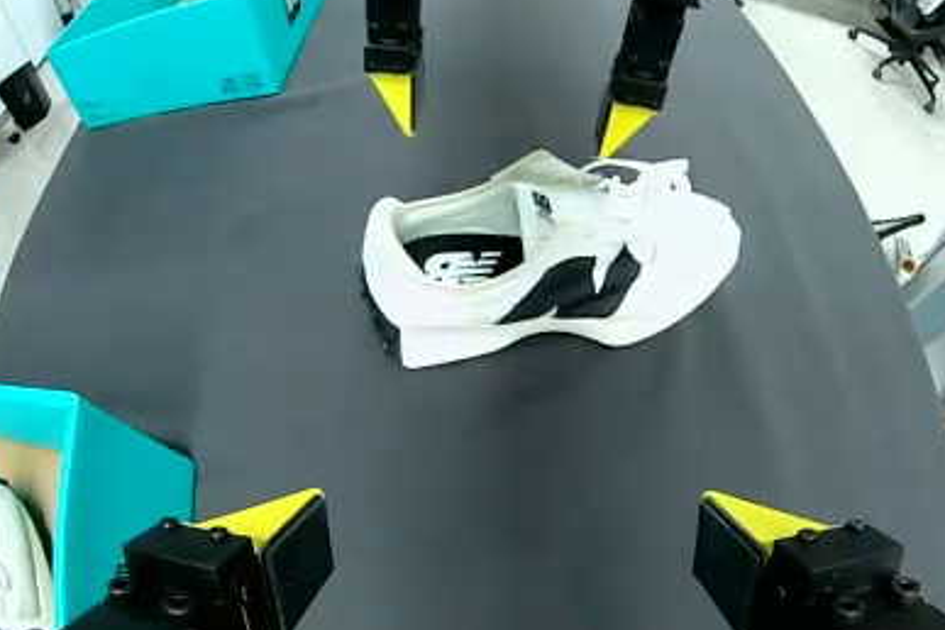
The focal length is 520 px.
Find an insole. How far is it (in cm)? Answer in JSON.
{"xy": [457, 257], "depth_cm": 35.7}
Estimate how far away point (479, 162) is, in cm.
46.6
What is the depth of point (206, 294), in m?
0.377
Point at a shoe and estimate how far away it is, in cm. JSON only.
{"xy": [604, 250], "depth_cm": 32.9}
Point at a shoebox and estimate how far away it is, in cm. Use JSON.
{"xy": [208, 13], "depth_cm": 38.8}
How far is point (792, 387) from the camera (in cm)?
37.8
